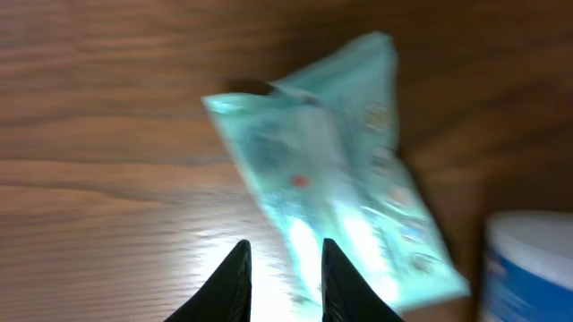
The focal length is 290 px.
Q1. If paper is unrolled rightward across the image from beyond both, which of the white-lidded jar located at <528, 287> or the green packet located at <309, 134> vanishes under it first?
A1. The green packet

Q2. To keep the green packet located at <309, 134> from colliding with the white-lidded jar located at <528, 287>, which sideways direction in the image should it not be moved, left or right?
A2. Right

